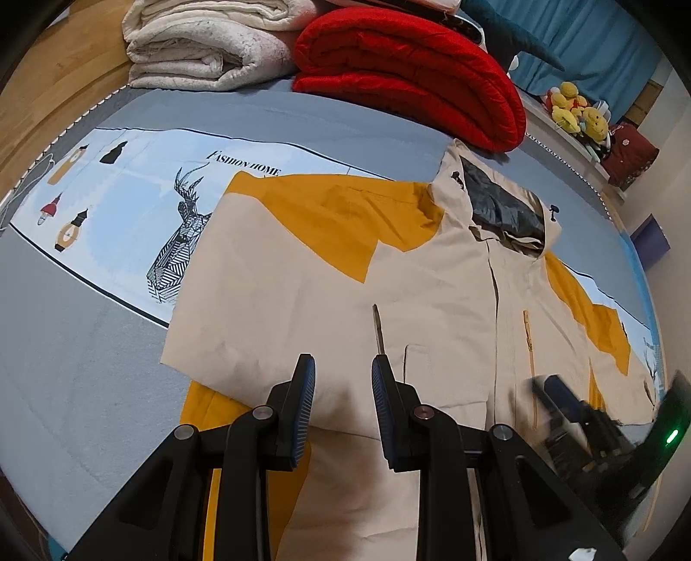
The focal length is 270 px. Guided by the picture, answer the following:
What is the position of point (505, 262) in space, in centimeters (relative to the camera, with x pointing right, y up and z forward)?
(21.3, 3.8, 30.5)

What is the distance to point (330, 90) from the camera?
422mm

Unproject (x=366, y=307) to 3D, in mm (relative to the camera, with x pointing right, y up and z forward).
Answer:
(18, -14, 227)

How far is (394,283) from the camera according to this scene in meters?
0.242

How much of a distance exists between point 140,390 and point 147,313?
72 mm

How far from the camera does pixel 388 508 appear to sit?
0.156 m

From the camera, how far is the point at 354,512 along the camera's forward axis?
0.151 m

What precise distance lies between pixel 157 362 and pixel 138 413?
0.050m

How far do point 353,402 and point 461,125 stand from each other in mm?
548

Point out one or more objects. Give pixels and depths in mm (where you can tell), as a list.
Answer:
- red folded quilt (414, 73): 360 mm
- cream folded blanket (202, 47)
- bed (87, 380)
- yellow plush toys (574, 115)

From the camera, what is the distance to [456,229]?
11.36 inches

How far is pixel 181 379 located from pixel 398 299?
203 mm

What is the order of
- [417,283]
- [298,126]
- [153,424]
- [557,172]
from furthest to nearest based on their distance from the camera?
[557,172]
[298,126]
[417,283]
[153,424]

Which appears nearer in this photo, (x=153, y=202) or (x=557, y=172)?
(x=153, y=202)

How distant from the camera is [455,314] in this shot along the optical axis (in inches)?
9.80

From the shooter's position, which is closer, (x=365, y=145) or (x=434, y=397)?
(x=434, y=397)

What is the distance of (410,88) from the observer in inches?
15.46

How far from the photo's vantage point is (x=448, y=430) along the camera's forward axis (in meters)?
0.068
